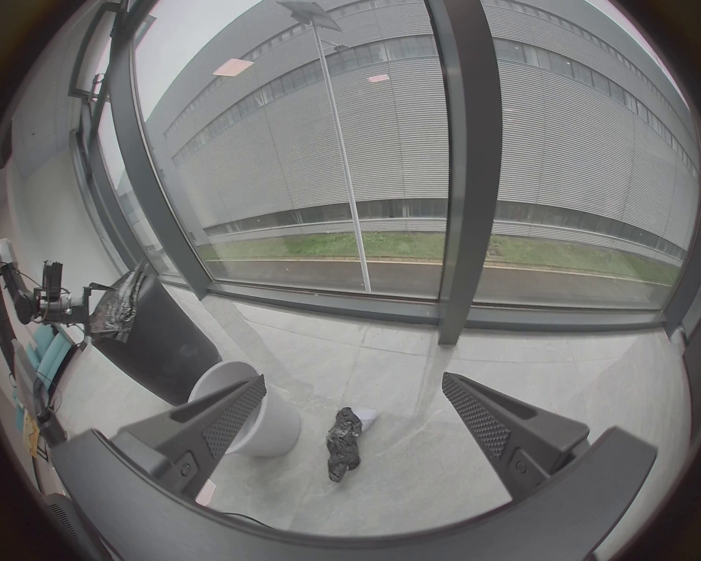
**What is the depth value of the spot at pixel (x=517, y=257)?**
About 45.9 cm

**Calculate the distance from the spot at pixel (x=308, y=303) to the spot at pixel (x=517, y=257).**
About 80.1 cm

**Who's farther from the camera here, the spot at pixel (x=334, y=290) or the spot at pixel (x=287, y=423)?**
The spot at pixel (x=334, y=290)

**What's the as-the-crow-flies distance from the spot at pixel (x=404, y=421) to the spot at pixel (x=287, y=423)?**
About 30.5 cm

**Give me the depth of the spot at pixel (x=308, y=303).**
About 82.1 cm

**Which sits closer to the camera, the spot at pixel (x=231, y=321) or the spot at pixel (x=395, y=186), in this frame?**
The spot at pixel (x=395, y=186)

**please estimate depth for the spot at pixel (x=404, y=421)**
About 42.9 cm

